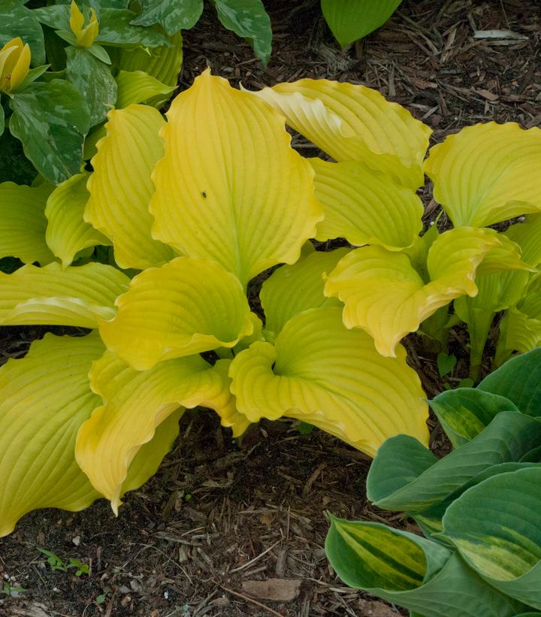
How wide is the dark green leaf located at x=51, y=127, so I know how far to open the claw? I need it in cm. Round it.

9

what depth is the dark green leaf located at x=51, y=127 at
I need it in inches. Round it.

51

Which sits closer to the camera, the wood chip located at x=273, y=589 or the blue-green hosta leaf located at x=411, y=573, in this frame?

blue-green hosta leaf

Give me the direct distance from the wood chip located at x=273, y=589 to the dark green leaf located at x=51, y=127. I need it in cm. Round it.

56

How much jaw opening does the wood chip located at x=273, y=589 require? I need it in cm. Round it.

2

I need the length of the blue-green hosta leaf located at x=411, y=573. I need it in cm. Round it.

17

